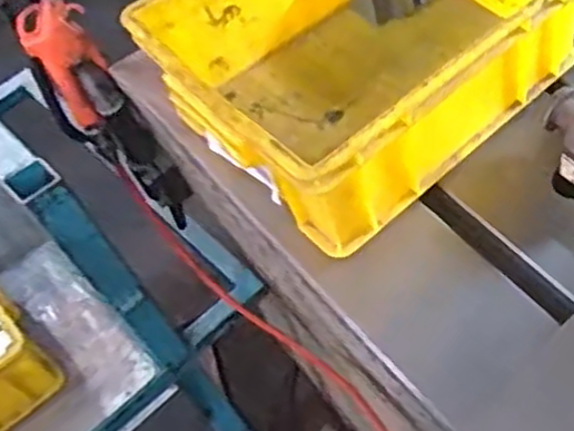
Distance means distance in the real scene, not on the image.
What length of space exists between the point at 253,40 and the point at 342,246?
268 mm

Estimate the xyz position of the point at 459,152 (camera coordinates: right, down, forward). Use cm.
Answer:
(16.1, -5.8, 67.0)

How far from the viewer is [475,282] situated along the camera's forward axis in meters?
0.654

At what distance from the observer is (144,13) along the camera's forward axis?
0.724 metres

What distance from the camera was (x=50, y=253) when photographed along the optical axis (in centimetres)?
150.2

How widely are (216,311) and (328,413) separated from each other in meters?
0.665

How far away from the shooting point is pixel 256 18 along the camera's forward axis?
2.565 feet

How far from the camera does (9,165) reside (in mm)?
911

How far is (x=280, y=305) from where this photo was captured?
131.0 cm

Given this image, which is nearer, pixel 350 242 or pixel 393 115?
pixel 393 115

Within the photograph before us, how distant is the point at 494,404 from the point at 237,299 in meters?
0.699

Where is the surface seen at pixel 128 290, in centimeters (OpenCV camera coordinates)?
(-18.9, 9.2, 106.2)

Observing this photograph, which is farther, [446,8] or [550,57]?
[446,8]

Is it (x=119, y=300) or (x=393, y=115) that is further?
(x=119, y=300)

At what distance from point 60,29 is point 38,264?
0.637 metres

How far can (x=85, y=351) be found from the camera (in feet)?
4.191

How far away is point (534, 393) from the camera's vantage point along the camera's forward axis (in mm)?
538

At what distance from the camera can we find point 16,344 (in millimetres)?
1202

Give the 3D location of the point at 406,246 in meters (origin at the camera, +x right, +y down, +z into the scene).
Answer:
(0.108, 0.028, 0.660)

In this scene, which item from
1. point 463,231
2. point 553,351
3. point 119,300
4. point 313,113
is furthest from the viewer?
point 119,300

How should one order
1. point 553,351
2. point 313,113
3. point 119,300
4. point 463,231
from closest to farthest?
1. point 553,351
2. point 463,231
3. point 313,113
4. point 119,300

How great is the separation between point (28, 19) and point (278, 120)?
348 mm

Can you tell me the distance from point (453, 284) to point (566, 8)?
0.279 m
